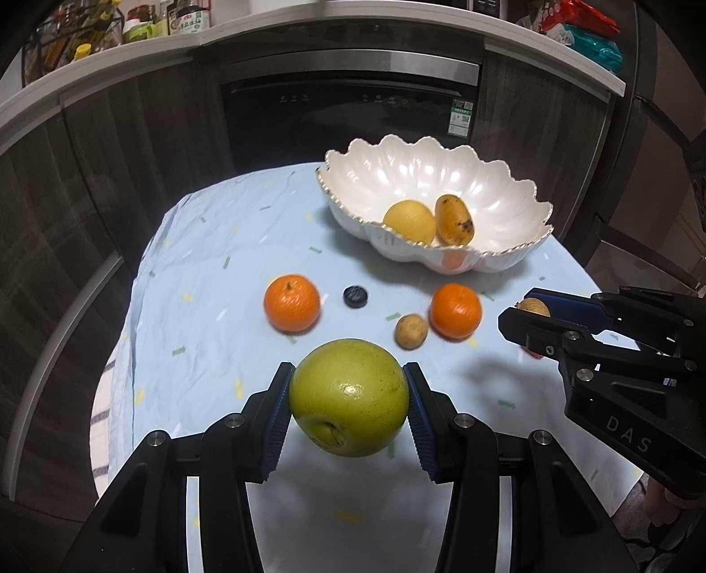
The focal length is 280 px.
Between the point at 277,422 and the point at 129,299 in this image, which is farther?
the point at 129,299

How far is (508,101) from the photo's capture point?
40.2cm

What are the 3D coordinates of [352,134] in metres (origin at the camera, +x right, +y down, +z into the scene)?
(0.001, -0.342, 0.552)

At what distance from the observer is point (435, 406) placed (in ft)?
0.277

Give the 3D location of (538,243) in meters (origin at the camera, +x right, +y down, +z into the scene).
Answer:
(0.180, -0.044, 0.223)

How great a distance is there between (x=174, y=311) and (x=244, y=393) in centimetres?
12.0

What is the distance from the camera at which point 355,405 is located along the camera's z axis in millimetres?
83

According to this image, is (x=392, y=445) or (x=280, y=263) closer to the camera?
(x=392, y=445)

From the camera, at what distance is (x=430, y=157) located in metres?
0.385

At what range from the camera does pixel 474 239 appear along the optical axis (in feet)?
0.999

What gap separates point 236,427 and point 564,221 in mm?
785

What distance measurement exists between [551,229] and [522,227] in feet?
0.238

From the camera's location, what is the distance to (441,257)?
0.703ft

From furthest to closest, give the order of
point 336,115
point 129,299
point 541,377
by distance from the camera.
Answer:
point 336,115
point 129,299
point 541,377

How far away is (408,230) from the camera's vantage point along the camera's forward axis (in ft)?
0.802

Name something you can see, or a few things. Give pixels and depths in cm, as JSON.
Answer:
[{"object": "oven", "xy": [352, 103], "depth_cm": 49.5}, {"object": "light blue cloth", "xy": [209, 272], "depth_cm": 26.5}, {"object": "green apple", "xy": [350, 396], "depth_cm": 8.4}]

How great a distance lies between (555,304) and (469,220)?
15.4cm

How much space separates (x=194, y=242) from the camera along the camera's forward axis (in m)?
0.298
